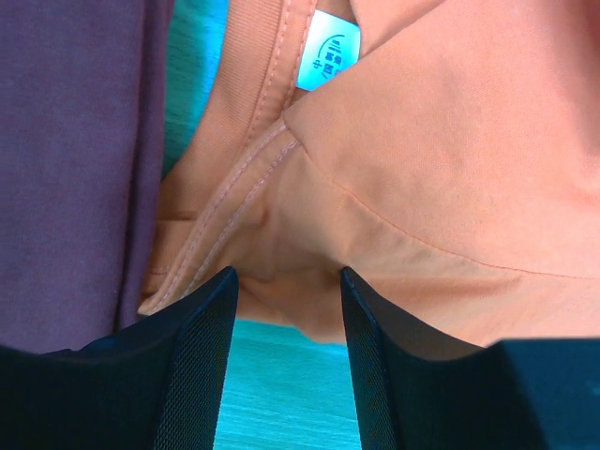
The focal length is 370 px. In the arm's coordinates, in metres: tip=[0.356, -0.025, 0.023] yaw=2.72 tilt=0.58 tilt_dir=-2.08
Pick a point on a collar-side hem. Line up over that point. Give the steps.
Collar-side hem: pixel (281, 281)
Where the gripper would land: (286, 272)
Gap right in the picture ≈ -0.002 m
Gap up in the picture ≈ -0.005 m
Picture right, in the arm's axes = (cos(yaw), sin(yaw)) = (cos(2.72), sin(2.72)) = (-0.912, 0.409)
Picture up, in the arm's axes = (-sin(yaw), cos(yaw)) = (-0.409, -0.912)
Move = gap right × picture right + gap up × picture up = -0.002 × (-0.912, 0.409) + (-0.005) × (-0.409, -0.912) = (0.004, 0.004) m
Goal = tip + move = (0.356, -0.025) + (0.004, 0.004) = (0.360, -0.021) m
Length of the move = √(0.004² + 0.004²) = 0.006 m
Lined up before moving (within 0.02 m)? 0.006 < 0.02, so yes
